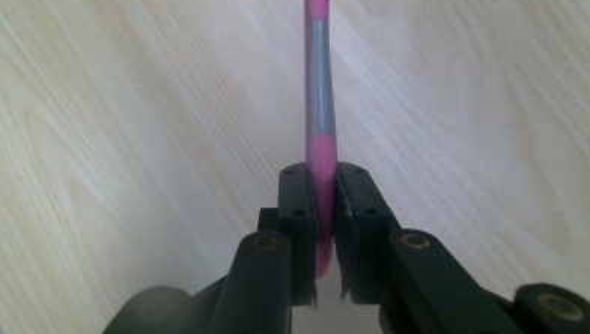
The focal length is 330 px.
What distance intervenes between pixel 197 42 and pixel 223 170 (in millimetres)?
61

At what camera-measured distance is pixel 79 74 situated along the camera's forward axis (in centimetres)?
15.9

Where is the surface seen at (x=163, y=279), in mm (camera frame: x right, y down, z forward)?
(-62, 53, 152)

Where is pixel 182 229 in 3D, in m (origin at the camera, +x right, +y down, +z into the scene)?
(-0.052, 0.029, 0.152)

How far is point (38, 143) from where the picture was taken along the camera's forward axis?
16.0cm

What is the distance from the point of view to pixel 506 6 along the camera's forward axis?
0.457 feet

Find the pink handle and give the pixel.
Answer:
[318,118]

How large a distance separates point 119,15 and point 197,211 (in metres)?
0.102

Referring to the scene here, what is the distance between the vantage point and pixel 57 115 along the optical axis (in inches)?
6.28

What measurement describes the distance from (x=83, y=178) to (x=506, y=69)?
199mm

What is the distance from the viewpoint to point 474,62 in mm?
140

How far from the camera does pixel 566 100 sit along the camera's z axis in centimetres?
13.6

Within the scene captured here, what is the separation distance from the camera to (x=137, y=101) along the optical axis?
6.12 inches

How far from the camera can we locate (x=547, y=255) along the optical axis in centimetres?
13.6

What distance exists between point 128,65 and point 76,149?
0.160 feet
